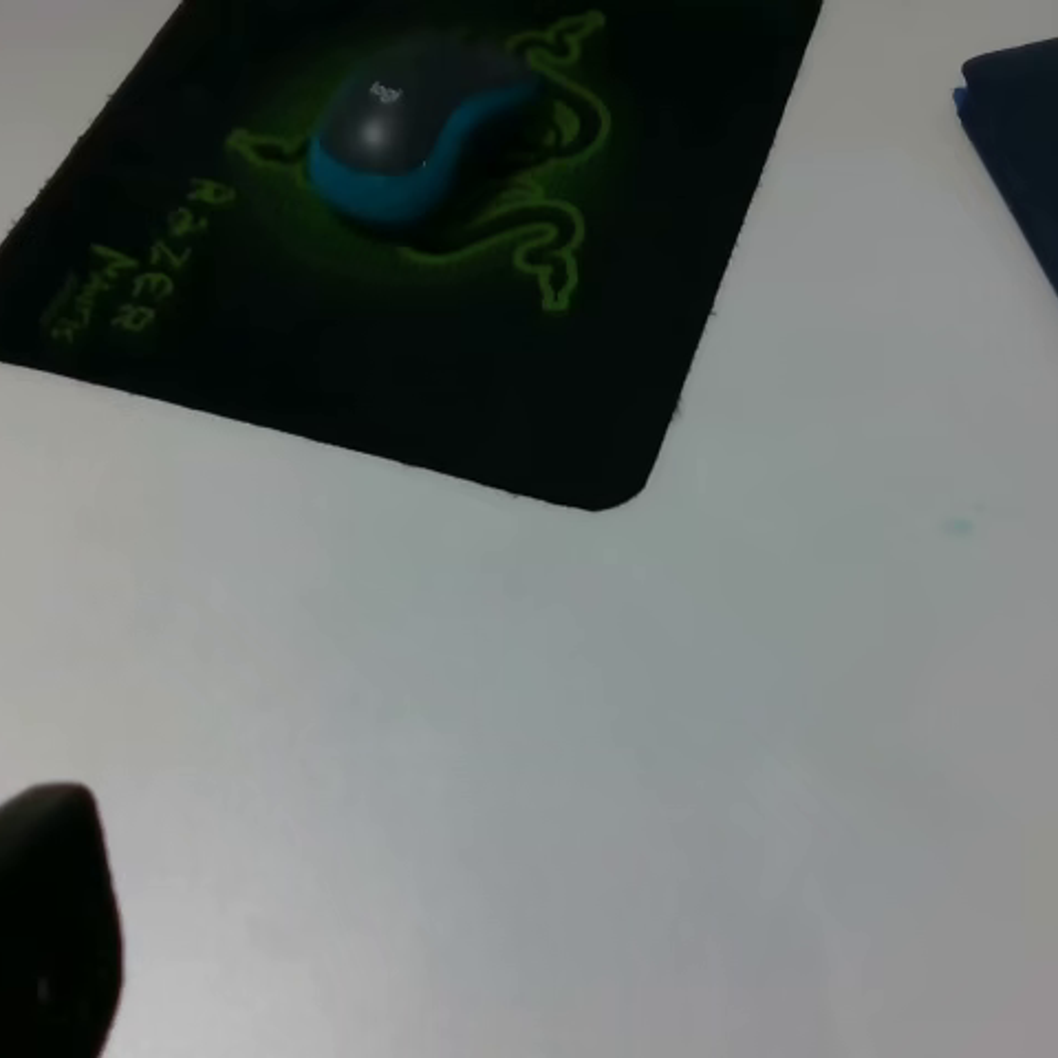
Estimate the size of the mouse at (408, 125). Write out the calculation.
Real size ≈ 7.8 cm
Edges: (337, 209), (478, 45)
Size in pixels = √((478 - 337)² + (209 - 45)²) = 216 px
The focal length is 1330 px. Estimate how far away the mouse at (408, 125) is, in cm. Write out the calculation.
Depth = focal length × real size / size in pixels = 1330 × 7.8 / 216 = 48.0 cm
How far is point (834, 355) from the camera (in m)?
0.44
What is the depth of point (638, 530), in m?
0.41
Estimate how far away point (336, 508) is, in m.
0.41
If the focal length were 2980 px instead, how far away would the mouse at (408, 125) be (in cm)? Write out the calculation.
Depth = focal length × real size / size in pixels = 2980 × 7.8 / 216 = 107.6 cm
